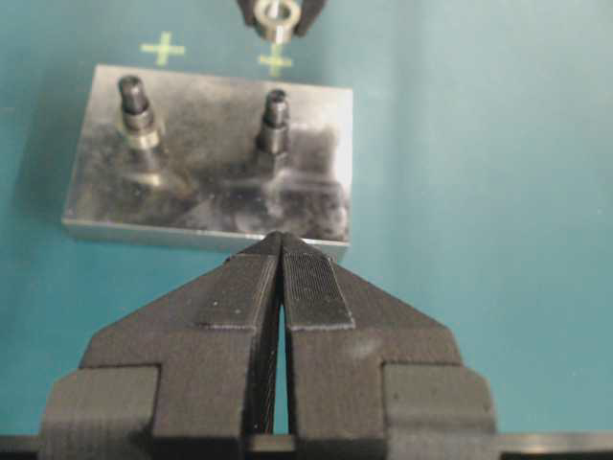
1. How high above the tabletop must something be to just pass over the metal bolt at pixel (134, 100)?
Its top is 0.080 meters up.
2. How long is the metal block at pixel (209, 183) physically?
Estimated 0.150 meters.
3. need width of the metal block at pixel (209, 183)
I'd say 0.101 meters.
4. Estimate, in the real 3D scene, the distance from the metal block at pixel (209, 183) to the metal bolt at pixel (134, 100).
I get 0.062 meters.
